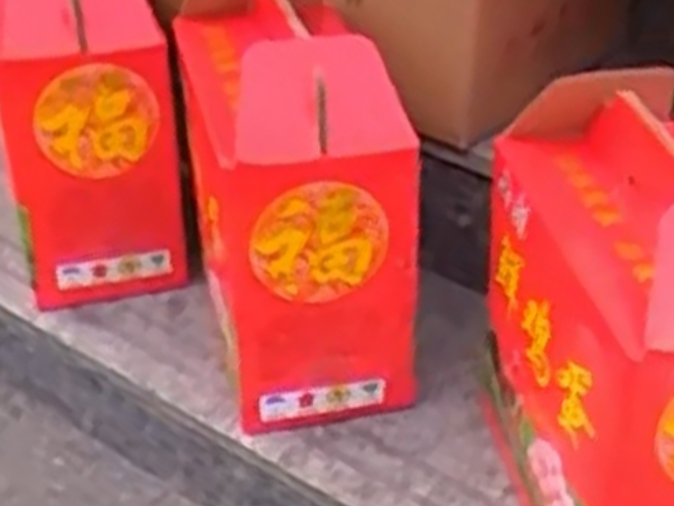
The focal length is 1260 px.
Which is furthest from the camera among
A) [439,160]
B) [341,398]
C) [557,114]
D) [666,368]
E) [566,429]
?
[439,160]

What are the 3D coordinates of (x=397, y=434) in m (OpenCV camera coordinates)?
(0.050, 0.149, 1.030)

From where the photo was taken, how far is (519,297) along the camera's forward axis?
2.910ft

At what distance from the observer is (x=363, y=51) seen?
0.92 metres

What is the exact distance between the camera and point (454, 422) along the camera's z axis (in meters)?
1.06

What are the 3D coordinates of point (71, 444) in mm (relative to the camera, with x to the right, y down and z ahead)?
(-250, 181, 1211)

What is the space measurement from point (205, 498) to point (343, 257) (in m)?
0.30

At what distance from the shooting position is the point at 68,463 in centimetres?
119.5

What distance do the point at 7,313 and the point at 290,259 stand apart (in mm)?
377

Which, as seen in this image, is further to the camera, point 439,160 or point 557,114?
point 439,160

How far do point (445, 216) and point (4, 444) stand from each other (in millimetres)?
475

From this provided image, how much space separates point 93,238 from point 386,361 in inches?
12.73

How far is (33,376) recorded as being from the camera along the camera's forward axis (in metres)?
1.26

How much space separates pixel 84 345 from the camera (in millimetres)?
1158

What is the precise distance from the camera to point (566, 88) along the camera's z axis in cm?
90.4

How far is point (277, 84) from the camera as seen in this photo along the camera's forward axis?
91.4 cm

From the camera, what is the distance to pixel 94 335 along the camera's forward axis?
1.18 meters

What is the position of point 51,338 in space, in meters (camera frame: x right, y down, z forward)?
(-0.260, 0.079, 1.174)

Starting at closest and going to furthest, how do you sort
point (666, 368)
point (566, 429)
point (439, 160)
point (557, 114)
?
1. point (666, 368)
2. point (566, 429)
3. point (557, 114)
4. point (439, 160)

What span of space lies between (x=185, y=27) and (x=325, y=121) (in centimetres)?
25.7

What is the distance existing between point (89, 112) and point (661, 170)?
49.9 centimetres

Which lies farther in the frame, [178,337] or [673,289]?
[178,337]

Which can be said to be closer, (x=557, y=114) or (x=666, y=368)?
(x=666, y=368)
